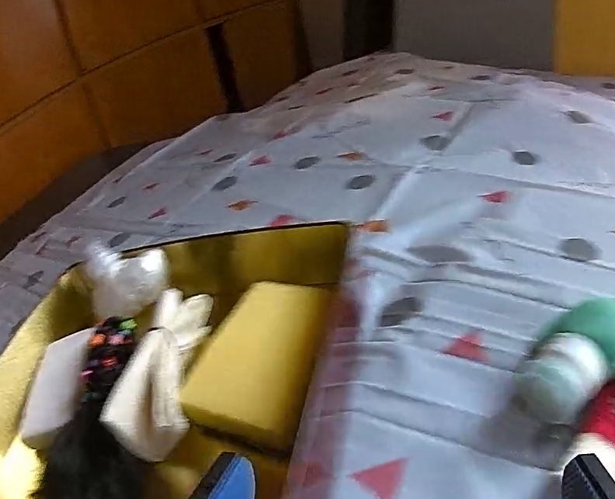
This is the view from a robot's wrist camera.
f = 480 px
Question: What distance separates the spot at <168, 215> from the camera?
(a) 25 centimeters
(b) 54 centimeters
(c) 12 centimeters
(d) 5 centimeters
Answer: b

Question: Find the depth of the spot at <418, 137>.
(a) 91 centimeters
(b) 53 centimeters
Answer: b

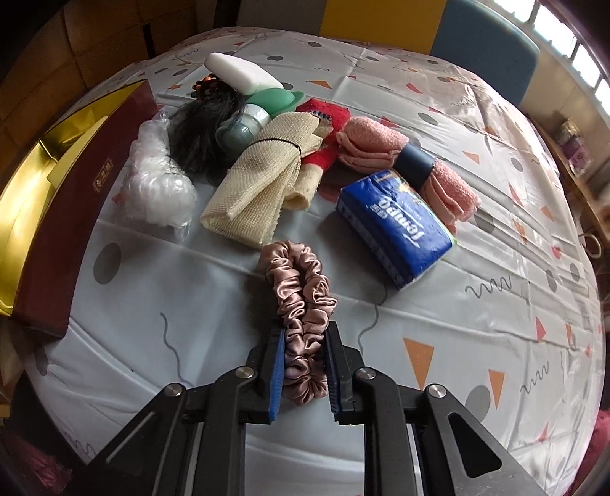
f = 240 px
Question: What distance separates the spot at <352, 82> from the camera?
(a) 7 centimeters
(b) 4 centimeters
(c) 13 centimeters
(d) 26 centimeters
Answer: d

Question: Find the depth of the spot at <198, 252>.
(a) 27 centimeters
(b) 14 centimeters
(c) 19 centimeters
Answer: b

